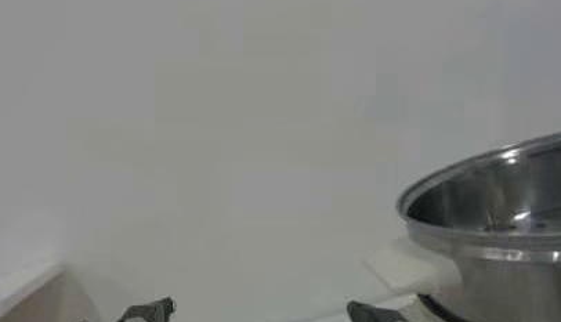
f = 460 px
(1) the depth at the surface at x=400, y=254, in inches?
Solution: 13.8 in
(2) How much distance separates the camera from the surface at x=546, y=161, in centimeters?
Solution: 47.8 cm
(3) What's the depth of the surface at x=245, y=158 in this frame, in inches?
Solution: 27.1 in
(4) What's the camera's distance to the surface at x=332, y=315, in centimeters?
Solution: 68.9 cm
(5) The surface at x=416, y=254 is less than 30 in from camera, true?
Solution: yes
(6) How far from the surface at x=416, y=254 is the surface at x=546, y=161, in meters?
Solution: 0.227 m
